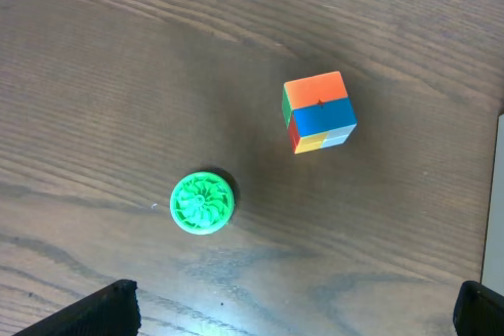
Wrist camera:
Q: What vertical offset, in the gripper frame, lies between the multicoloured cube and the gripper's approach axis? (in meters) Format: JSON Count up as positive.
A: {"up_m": 0.005}
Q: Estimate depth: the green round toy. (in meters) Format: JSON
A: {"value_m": 0.272}
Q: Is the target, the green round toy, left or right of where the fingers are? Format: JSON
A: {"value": "left"}
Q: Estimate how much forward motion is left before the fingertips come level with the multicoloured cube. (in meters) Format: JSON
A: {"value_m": 0.197}
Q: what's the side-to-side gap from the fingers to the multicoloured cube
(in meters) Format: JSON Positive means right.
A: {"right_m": 0.021}
